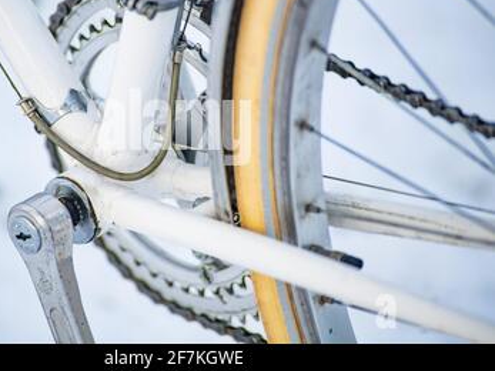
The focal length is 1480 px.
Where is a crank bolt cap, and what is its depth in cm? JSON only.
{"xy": [24, 236], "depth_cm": 74.9}
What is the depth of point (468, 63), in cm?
106.3
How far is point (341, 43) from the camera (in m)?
1.08
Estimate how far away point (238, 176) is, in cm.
73.1
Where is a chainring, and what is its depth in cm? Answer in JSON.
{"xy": [133, 250], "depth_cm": 94.8}
